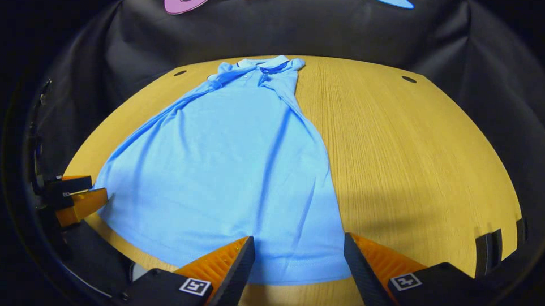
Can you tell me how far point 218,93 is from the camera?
1.236ft

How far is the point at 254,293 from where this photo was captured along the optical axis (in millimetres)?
112

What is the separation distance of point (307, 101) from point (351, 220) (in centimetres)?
24.8

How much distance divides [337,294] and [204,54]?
2.952 ft

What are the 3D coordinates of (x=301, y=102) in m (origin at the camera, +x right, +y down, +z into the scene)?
(0.052, -0.107, 0.318)

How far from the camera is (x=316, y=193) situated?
0.591 ft

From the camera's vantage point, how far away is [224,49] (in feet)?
2.022

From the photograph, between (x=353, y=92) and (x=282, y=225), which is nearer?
(x=282, y=225)

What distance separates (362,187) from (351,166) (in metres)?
0.034

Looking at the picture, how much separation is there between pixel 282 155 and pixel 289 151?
0.011 metres

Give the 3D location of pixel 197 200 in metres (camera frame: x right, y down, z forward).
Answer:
(-0.087, 0.059, 0.188)

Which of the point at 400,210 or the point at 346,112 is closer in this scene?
the point at 400,210

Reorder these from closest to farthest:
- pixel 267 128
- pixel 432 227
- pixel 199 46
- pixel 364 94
pixel 432 227 → pixel 267 128 → pixel 364 94 → pixel 199 46

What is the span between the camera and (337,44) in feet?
1.716

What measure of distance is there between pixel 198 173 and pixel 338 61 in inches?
23.54

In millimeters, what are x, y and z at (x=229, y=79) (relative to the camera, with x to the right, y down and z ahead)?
(-113, -209, 415)

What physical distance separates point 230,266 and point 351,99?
1.170ft

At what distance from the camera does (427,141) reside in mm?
220

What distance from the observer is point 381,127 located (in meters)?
0.250

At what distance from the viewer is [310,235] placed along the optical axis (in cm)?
14.8

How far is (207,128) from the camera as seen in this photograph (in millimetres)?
283

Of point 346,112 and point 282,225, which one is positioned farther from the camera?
point 346,112

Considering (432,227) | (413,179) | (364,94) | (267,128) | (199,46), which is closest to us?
(432,227)
